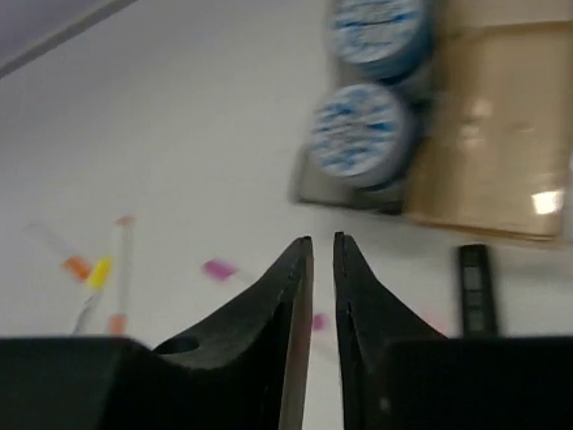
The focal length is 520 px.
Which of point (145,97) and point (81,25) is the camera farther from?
Point (81,25).
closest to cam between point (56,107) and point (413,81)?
Point (413,81).
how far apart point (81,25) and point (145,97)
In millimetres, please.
Approximately 222 mm.
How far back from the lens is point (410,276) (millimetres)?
Approximately 107 mm.
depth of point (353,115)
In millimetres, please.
Approximately 309 mm.
